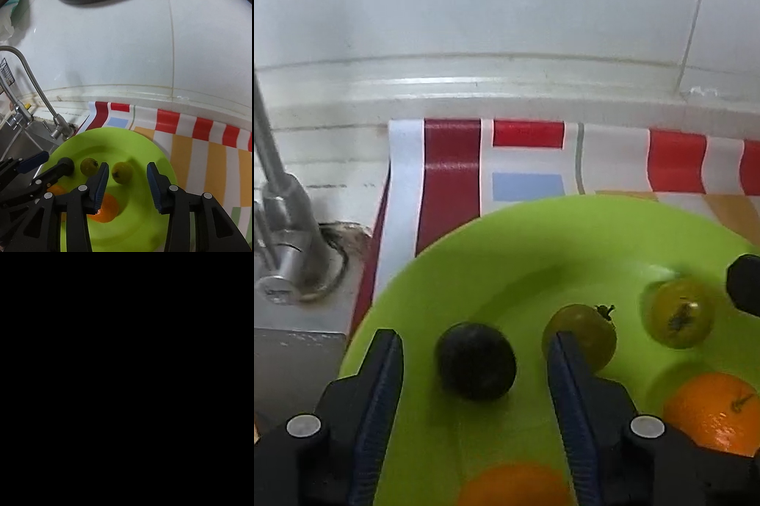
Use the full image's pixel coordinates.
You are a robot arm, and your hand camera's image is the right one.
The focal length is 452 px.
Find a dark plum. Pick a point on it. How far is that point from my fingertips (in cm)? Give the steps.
Where the fingertips would meet: at (474, 345), depth ≈ 13.1 cm
Dark plum: at (475, 361), depth ≈ 15.3 cm
Forward = object depth - fingertip depth = 15.3 - 13.1 = 2.2 cm
Right of the fingertips ≈ 0.0 cm
Down from the fingertips ≈ 1.2 cm
Distance = √(forward² + right² + down²) = √(2.2² + 0.0² + 1.2²) = 2.5 cm
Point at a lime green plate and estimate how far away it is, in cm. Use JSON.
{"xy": [451, 266], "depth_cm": 19.1}
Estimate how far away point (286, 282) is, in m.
0.181
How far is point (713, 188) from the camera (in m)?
0.259
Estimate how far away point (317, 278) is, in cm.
21.9
